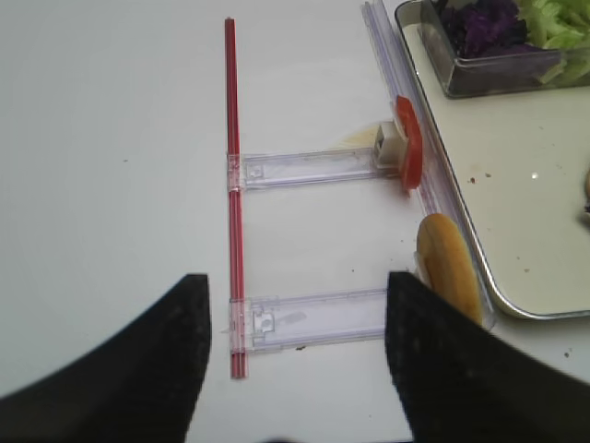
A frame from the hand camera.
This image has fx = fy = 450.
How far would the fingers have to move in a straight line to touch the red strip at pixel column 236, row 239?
Approximately 25.5 cm.
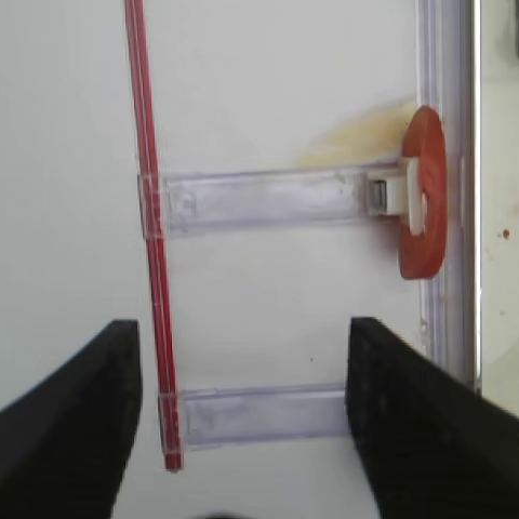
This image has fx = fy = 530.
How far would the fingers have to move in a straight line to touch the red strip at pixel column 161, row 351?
Approximately 22.2 cm.
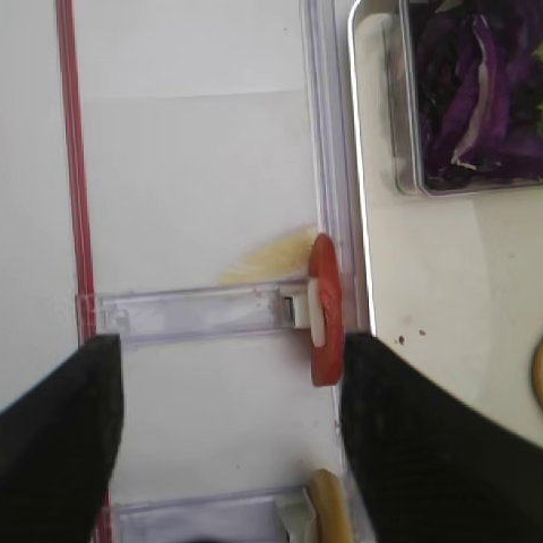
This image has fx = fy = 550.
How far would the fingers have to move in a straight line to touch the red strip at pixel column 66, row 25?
Approximately 31.8 cm.
